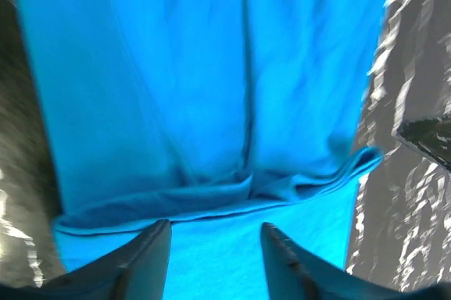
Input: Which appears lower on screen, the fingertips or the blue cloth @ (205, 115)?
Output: the fingertips
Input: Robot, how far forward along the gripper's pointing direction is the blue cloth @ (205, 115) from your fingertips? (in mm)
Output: 66 millimeters
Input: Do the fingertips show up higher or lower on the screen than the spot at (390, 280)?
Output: higher
